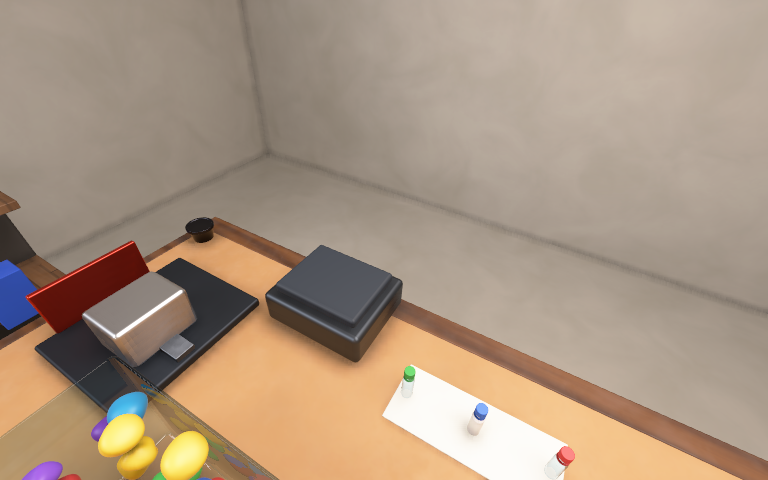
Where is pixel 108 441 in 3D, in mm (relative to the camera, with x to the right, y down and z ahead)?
(-322, 235, 406)

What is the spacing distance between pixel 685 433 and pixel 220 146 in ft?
9.570

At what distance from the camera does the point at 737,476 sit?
57.1cm

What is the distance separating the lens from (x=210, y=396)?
0.639 meters

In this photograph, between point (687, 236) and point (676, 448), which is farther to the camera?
point (687, 236)

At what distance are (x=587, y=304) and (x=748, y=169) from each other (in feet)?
2.988

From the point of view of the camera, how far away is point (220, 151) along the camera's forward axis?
105.52 inches

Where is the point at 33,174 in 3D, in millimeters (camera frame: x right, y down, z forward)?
(-1775, -332, 1763)

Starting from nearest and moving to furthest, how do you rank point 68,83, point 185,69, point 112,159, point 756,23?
point 756,23, point 68,83, point 112,159, point 185,69

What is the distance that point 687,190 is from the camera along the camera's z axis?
1724 millimetres

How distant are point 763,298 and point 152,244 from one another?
11.038 ft

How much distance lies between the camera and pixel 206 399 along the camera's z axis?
2.082 feet

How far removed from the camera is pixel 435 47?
6.405ft

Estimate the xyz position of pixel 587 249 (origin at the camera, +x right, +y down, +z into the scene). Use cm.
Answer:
(124.6, 5.8, 213.2)

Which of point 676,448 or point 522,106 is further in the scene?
point 522,106

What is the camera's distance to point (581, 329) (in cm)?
170.1

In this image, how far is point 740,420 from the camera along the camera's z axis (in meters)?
1.379

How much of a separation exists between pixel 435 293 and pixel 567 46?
4.465 ft

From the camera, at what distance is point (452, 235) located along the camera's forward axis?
7.413ft

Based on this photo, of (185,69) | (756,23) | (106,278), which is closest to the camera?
(106,278)

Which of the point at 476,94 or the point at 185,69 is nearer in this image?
the point at 476,94

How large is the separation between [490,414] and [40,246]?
7.958 feet

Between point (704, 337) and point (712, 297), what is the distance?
0.365 m
